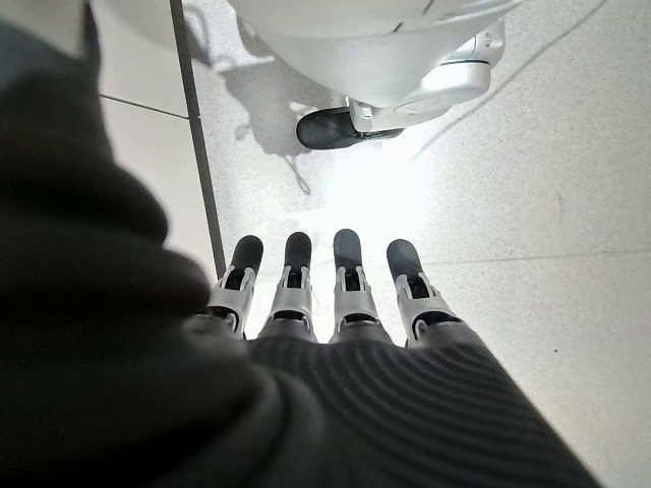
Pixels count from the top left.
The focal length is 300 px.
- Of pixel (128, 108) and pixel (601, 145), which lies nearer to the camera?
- pixel (128, 108)
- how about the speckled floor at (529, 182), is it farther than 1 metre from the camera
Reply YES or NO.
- NO
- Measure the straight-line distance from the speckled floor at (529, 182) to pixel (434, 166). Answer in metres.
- 0.162 metres
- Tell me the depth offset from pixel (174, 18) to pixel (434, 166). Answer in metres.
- 0.101 metres
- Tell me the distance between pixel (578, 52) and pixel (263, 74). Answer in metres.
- 0.509 metres
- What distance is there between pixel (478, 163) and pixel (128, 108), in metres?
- 0.524 metres
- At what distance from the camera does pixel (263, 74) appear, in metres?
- 0.496 metres
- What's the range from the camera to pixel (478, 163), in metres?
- 0.512 metres
